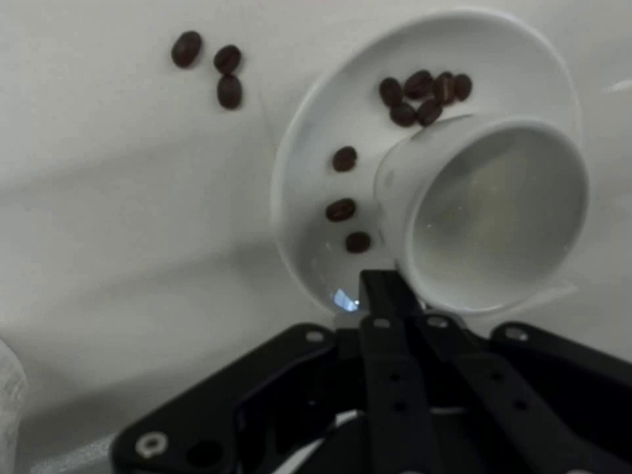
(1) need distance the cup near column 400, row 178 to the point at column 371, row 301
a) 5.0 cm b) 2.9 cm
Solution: a
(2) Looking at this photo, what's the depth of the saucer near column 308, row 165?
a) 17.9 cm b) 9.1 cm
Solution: a
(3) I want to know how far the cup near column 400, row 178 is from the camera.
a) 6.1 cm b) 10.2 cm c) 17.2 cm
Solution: c
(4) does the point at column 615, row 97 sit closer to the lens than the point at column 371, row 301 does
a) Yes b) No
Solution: b
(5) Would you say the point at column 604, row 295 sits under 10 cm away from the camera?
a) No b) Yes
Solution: a
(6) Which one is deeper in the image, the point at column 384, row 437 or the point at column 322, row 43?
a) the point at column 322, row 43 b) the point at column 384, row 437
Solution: a
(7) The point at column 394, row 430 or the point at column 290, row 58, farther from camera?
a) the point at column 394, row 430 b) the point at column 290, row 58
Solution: b
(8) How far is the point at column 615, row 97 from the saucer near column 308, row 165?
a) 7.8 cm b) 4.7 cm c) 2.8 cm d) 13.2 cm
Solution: d
